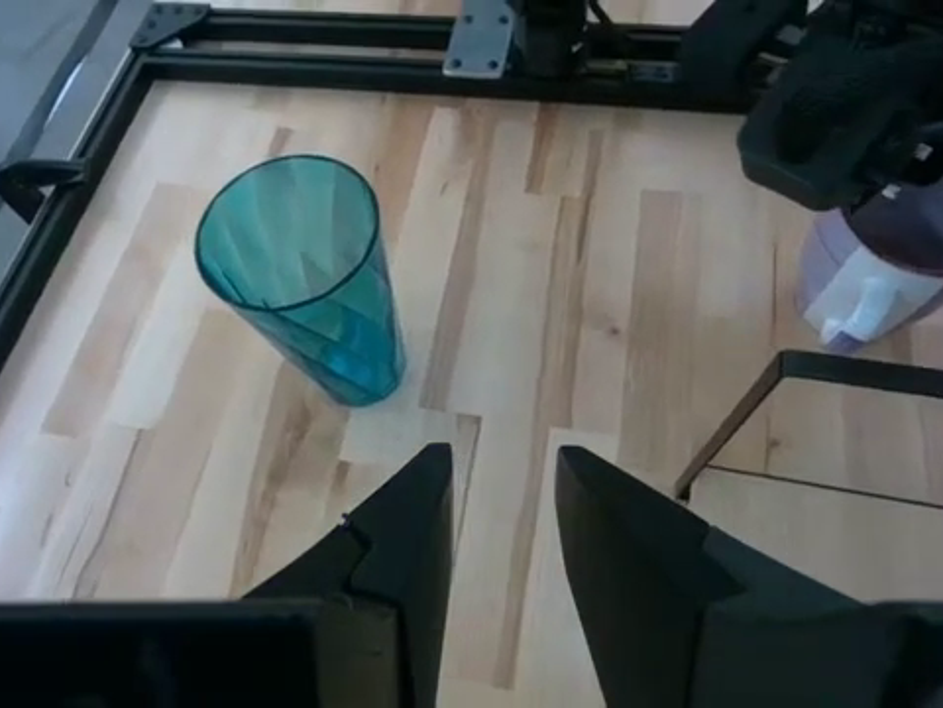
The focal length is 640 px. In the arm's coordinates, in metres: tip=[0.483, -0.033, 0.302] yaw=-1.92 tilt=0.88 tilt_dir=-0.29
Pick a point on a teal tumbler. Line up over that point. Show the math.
Teal tumbler: pixel (291, 252)
Where the gripper would land: (504, 652)
Error right in the image: about -0.115 m
Error up in the image: about 0.204 m
Image right, in the arm's axes = (cos(yaw), sin(yaw)) = (cos(-1.92), sin(-1.92)) = (-0.342, -0.940)
Image up, in the arm's axes = (-sin(yaw), cos(yaw)) = (0.940, -0.342)
Move = error right * image right + error up * image up = -0.115 * (-0.342, -0.940) + 0.204 * (0.940, -0.342) = (0.231, 0.038) m
Target = tip + move = (0.483, -0.033) + (0.231, 0.038) = (0.714, 0.005) m
Distance to move = sqrt(0.231^2 + 0.038^2) = 0.234 m
Lined up before moving (within 0.02 m)? 0.234 >= 0.02, so no
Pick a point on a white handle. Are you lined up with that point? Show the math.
White handle: pixel (863, 327)
Where the gripper would land: (504, 652)
Error right in the image: about 0.201 m
Error up in the image: about 0.150 m
Image right, in the arm's axes = (cos(yaw), sin(yaw)) = (cos(-1.92), sin(-1.92)) = (-0.342, -0.940)
Image up, in the arm's axes = (-sin(yaw), cos(yaw)) = (0.940, -0.342)
Move = error right * image right + error up * image up = 0.201 * (-0.342, -0.940) + 0.150 * (0.940, -0.342) = (0.072, -0.240) m
Target = tip + move = (0.483, -0.033) + (0.072, -0.240) = (0.555, -0.273) m
Distance to move = sqrt(0.072^2 + (-0.240)^2) = 0.251 m
Lined up (within 0.02 m)? 0.251 >= 0.02, so no
